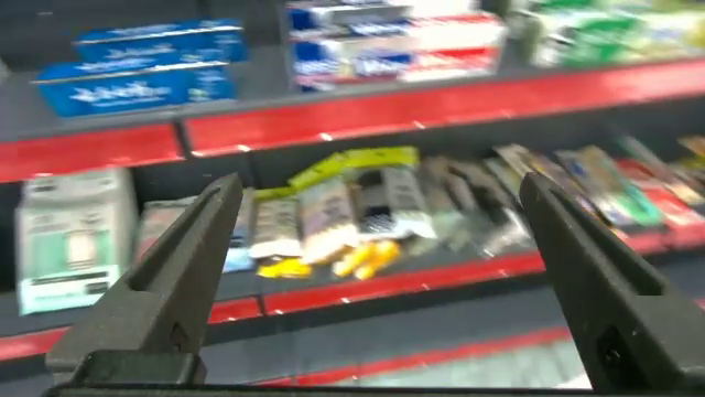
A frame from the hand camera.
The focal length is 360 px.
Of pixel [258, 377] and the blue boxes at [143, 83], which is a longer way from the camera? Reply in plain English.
I'd go with pixel [258, 377].
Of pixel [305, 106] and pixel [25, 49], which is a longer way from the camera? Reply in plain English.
I'd go with pixel [25, 49].
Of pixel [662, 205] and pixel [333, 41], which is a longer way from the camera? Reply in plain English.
I'd go with pixel [662, 205].
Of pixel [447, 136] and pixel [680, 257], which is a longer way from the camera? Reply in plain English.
I'd go with pixel [680, 257].
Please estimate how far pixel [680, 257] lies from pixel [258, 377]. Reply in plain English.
It's about 129.7 centimeters.
